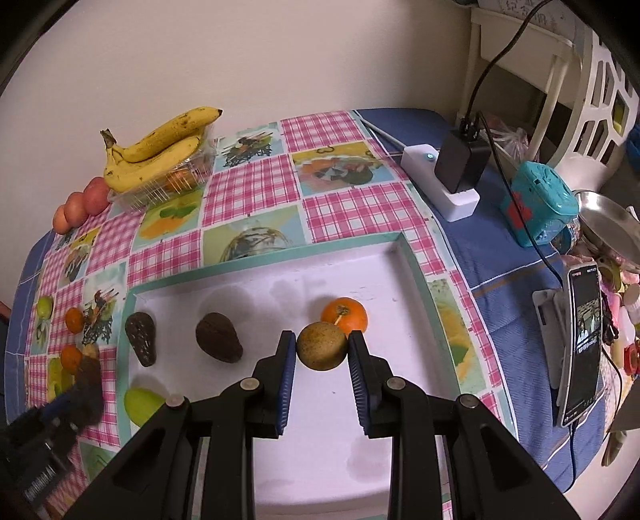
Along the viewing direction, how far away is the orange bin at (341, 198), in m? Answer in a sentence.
I can't find the orange bin in this picture.

Could you estimate how far the point at (285, 280) is from the camera, in m? Tell me briefly.
0.232m from the camera.

Locate a brown fruit with one point.
(321, 346)

Range to the tray at (393, 287), in m? Tell me briefly.
Looks like 0.218m.

